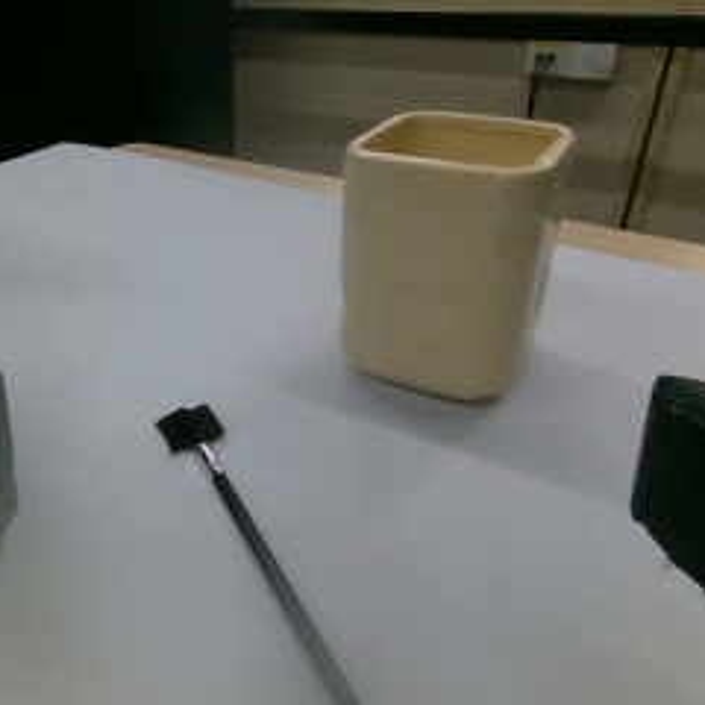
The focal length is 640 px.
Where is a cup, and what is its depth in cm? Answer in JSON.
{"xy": [453, 174], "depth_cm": 23.6}
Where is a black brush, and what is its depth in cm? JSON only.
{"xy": [192, 427], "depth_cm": 28.1}
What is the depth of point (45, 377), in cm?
32.4
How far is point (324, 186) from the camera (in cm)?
61.5
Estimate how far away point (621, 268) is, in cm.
40.0
